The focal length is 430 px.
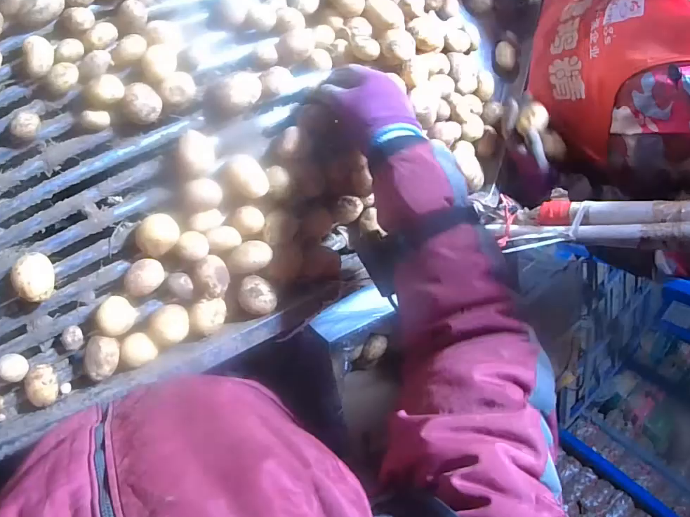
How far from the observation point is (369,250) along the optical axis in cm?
43.4

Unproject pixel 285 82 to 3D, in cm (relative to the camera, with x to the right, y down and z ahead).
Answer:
(-6.2, -21.1, 48.7)

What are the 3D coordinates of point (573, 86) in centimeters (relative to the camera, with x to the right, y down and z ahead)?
(36.6, -25.1, 55.3)

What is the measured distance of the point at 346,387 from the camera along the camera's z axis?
611 millimetres

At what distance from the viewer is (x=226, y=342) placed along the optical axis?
473mm

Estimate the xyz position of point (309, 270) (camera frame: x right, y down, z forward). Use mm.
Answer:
(-44, 15, 534)

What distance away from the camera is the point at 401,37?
516mm

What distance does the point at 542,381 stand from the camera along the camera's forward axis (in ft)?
1.015

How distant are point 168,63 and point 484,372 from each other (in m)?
0.428

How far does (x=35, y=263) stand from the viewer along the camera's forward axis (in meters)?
0.366

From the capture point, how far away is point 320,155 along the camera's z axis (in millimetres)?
507

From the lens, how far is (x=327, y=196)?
1.752ft

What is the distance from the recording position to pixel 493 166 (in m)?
0.648
